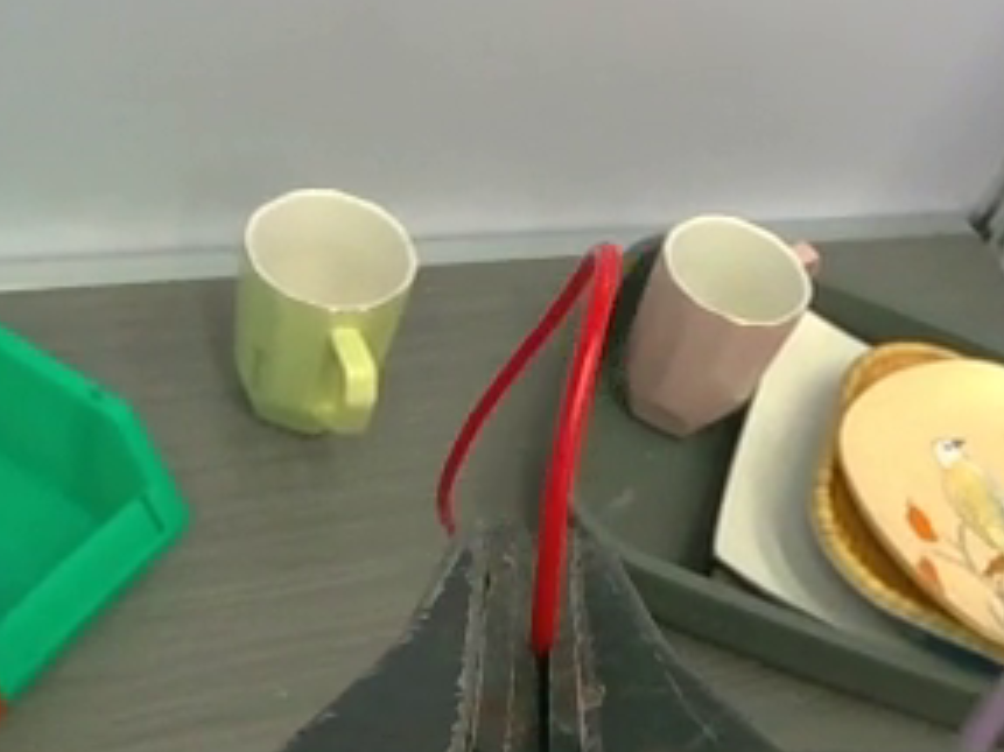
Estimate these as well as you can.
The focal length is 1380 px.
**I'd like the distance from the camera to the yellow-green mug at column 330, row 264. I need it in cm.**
About 70.2 cm.

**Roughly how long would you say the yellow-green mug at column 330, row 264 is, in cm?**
around 12.3 cm

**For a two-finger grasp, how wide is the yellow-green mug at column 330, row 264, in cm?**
Just about 7.6 cm.

